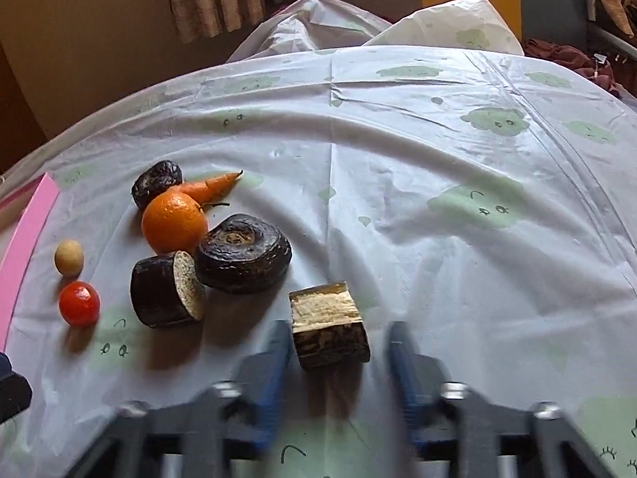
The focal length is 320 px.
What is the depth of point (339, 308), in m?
0.112
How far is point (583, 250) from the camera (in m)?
0.147
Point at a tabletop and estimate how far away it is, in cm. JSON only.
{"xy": [497, 174], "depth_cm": 19.3}
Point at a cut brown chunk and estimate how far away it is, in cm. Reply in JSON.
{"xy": [329, 330], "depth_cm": 10.7}
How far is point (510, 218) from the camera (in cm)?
16.8
